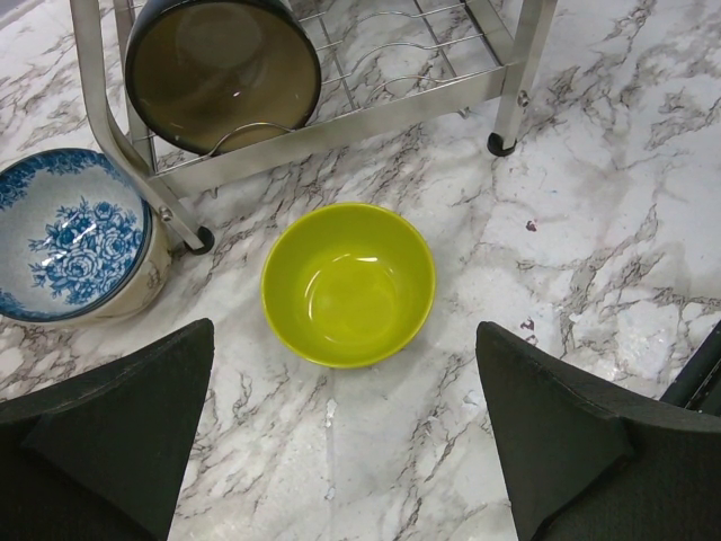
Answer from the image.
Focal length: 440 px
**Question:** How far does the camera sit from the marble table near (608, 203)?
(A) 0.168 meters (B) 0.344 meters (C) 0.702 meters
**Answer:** (B) 0.344 meters

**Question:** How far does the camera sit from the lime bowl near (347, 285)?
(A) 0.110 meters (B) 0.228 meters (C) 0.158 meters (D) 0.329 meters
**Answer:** (D) 0.329 meters

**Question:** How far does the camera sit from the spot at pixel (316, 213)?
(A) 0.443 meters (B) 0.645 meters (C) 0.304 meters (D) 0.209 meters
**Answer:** (C) 0.304 meters

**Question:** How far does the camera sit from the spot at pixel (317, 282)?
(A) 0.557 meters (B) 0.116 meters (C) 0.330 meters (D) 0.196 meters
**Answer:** (C) 0.330 meters

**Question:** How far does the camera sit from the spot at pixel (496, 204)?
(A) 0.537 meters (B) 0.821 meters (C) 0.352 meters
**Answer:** (C) 0.352 meters

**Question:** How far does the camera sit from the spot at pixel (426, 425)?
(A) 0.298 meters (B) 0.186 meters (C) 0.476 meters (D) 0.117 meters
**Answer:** (A) 0.298 meters

